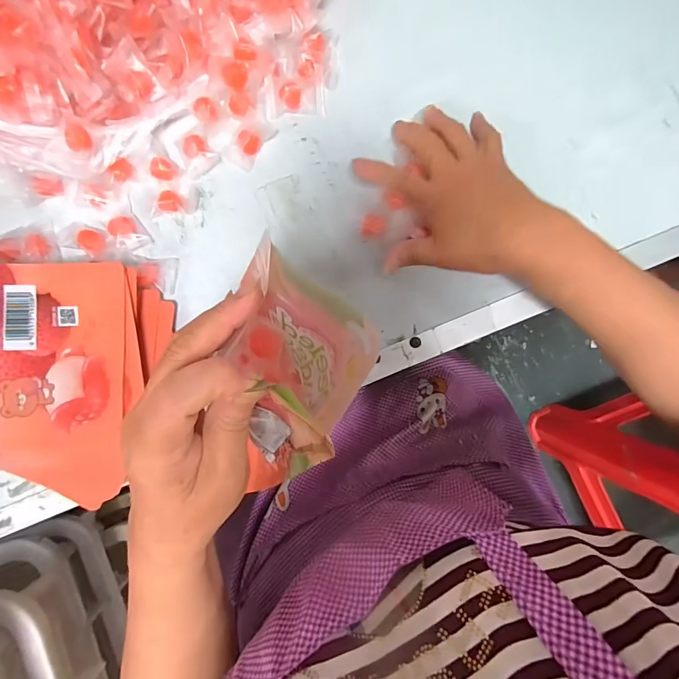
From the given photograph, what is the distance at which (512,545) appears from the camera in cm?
22.9

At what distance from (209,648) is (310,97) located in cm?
44.3

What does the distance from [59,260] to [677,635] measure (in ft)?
1.628

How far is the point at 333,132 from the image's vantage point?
356mm

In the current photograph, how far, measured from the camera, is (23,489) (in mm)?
360

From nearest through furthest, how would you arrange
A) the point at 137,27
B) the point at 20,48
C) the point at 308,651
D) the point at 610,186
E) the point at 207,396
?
1. the point at 207,396
2. the point at 308,651
3. the point at 20,48
4. the point at 137,27
5. the point at 610,186

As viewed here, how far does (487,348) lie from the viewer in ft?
3.266

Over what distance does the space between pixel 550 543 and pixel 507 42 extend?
42.7 centimetres

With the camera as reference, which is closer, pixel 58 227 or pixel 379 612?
pixel 379 612

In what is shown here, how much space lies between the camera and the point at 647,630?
178mm

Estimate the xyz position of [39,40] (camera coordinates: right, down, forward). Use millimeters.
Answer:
(-227, -227, 280)

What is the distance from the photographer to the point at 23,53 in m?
0.280

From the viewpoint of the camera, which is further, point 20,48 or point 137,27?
point 137,27

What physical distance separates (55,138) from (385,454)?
408 millimetres

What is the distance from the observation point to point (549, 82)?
0.365 metres

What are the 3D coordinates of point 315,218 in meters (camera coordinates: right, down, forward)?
(-0.022, -0.113, 0.354)

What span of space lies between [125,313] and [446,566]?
30.6 centimetres

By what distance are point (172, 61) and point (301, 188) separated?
0.500 feet

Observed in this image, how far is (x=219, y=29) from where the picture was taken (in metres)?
0.314

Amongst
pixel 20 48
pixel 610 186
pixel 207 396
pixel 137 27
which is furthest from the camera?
pixel 610 186

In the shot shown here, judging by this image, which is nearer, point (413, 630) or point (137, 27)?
point (413, 630)

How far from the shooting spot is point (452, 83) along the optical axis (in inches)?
14.49

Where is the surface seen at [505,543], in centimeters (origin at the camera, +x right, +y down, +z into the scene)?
(9.8, 12.0, 23.0)
